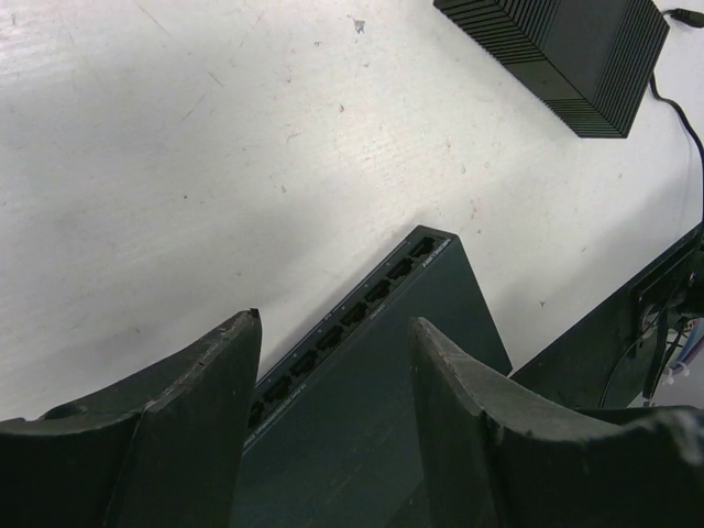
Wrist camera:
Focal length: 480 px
range to the spot at <18, 306> (mm): 140
straight-line distance the spot at <221, 23> to the spot at <37, 33> (mm): 52
est. distance the spot at <18, 306> to the spot at <87, 175> (mm): 44
nearer the camera, the spot at <39, 263> or the spot at <628, 154>: spot at <39, 263>
lens-to-spot at <221, 23> distance (mm): 153
